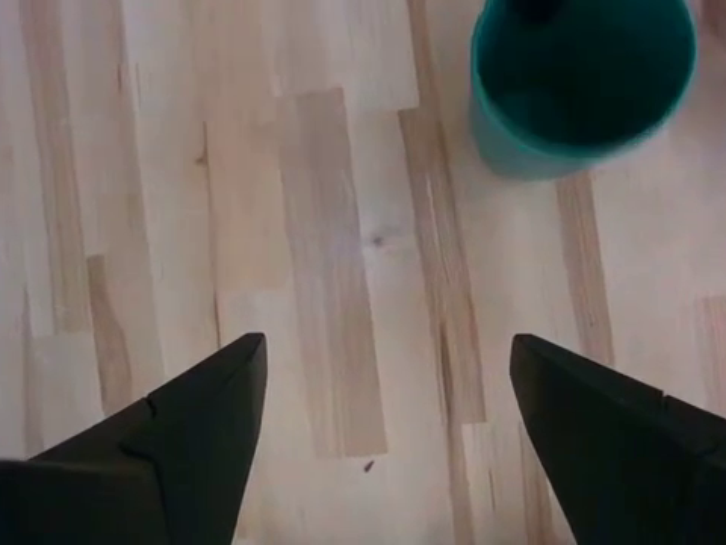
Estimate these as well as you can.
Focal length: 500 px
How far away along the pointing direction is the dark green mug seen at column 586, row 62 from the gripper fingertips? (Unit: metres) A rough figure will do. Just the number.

0.16

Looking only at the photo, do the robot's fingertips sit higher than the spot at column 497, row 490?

yes

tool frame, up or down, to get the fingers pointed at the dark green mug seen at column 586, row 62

up

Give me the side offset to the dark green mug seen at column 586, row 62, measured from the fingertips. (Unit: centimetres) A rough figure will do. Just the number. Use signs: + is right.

10

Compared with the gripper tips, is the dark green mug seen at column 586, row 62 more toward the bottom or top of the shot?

top

